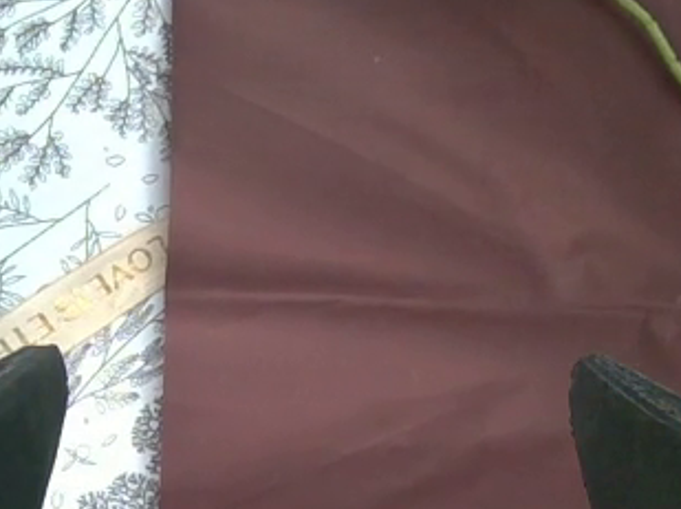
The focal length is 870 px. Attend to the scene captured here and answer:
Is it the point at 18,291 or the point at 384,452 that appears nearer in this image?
the point at 18,291

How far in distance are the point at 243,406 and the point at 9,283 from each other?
0.102 meters

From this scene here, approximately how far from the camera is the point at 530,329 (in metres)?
0.380

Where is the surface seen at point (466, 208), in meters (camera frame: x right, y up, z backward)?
(0.054, 0.020, -0.377)

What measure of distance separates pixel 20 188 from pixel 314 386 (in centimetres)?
13.9

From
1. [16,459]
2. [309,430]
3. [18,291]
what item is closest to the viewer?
[16,459]

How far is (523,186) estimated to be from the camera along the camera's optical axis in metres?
0.386

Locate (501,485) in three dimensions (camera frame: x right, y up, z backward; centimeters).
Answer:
(6.9, -9.9, -37.0)

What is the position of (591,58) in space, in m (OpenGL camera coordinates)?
(0.116, 0.090, -0.401)

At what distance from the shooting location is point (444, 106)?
379 mm

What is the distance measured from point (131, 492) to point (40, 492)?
203mm

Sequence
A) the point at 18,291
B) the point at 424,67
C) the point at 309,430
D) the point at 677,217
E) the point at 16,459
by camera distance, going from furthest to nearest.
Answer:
1. the point at 677,217
2. the point at 424,67
3. the point at 309,430
4. the point at 18,291
5. the point at 16,459

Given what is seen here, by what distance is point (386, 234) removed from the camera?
36.6 cm

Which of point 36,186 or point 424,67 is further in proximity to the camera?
point 424,67

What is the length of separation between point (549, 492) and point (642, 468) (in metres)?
0.275

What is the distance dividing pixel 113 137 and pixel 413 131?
0.126 m

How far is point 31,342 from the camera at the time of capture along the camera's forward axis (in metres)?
0.326

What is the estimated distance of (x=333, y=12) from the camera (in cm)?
36.9

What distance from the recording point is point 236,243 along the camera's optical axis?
34.7cm

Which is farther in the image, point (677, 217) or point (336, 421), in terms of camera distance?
point (677, 217)

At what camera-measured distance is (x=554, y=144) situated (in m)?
0.392

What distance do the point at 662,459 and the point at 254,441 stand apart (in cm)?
24.8

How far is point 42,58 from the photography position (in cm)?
33.7
